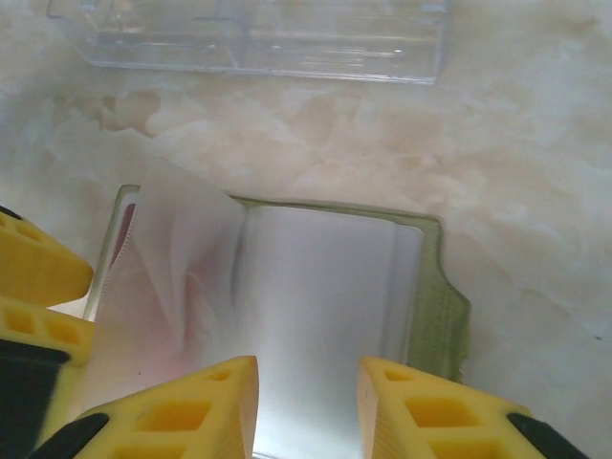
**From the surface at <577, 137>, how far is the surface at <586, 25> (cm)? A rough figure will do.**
5 cm

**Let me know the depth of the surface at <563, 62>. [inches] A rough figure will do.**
6 in

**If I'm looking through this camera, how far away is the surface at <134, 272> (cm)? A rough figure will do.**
11 cm

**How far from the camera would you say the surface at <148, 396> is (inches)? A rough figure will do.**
3 in

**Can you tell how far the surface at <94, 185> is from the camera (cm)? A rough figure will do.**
20 cm

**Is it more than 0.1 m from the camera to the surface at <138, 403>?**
no

